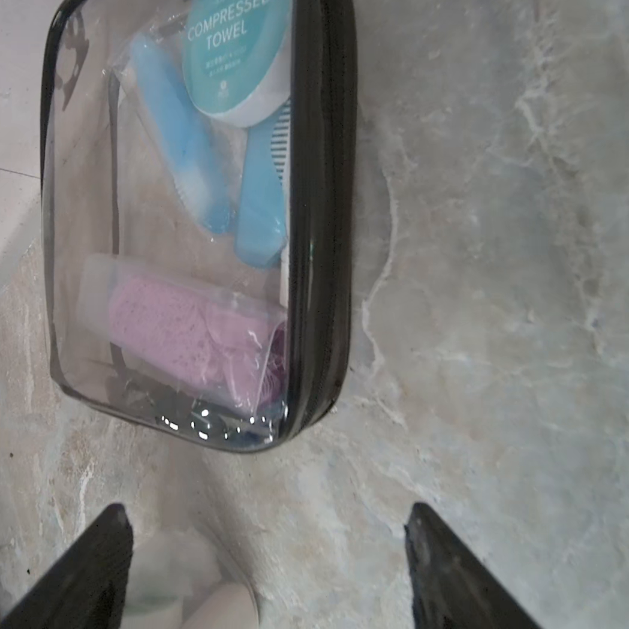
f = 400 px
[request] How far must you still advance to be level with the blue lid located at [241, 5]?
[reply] Approx. 4.7 in
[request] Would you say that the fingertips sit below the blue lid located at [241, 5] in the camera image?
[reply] Yes
